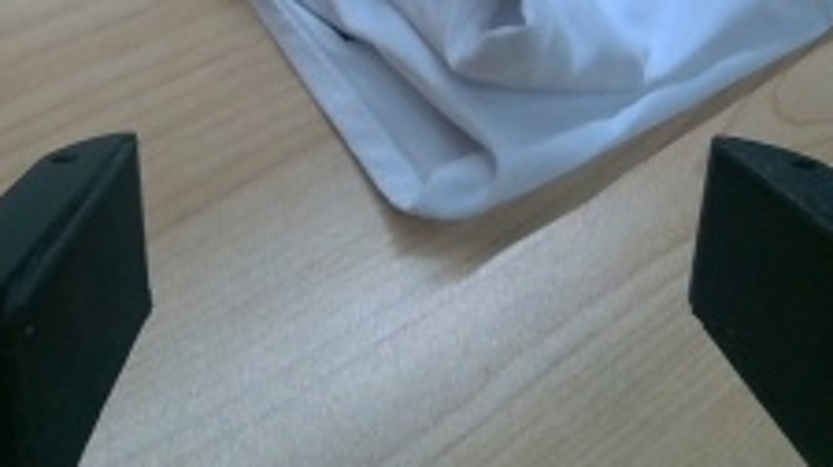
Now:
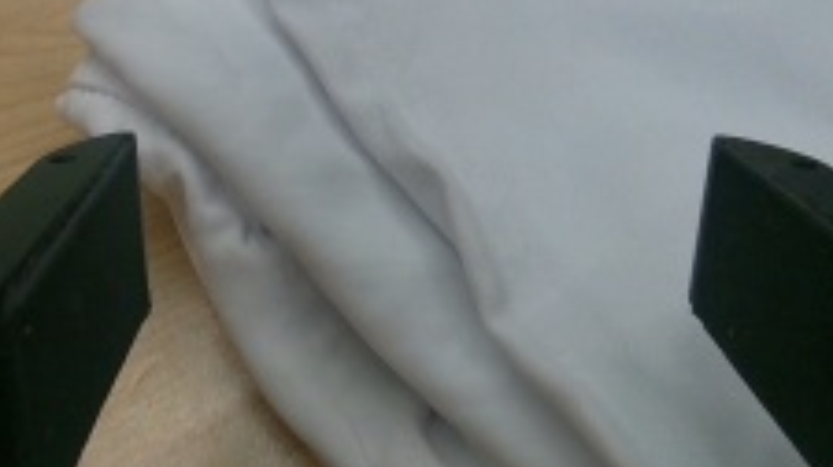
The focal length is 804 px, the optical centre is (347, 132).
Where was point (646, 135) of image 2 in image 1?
out of view
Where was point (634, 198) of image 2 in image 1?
out of view
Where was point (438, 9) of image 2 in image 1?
out of view
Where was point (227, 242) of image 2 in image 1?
out of view
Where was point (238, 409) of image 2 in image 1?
out of view
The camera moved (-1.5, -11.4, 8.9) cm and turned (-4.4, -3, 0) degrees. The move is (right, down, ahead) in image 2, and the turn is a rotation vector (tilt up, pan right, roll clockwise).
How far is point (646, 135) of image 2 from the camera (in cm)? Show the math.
In image 1: out of view, so can't triangulate
Depth ~ 14.3 cm
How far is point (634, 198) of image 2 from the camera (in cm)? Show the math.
In image 1: out of view, so can't triangulate
Depth ~ 13.2 cm
